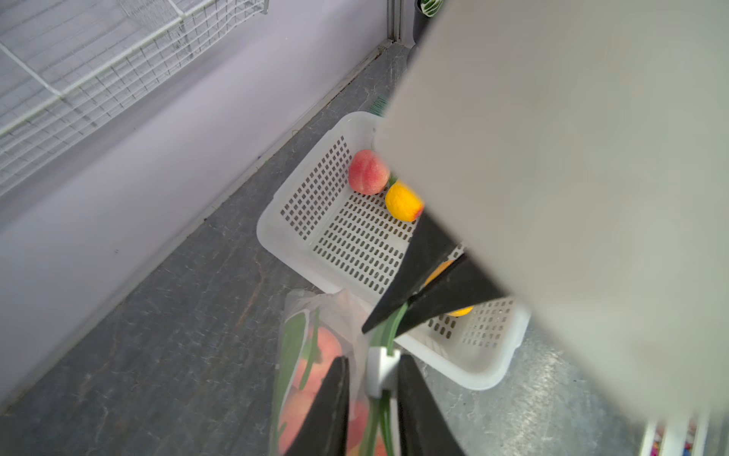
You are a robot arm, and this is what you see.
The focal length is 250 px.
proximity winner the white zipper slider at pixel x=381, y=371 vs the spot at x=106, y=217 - The white zipper slider at pixel x=381, y=371
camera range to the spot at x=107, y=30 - 313 mm
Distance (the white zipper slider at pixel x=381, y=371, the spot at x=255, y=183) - 509 mm
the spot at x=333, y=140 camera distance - 419 mm
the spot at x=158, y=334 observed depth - 408 mm
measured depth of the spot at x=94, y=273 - 419 mm
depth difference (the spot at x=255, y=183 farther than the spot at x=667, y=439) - 209 mm
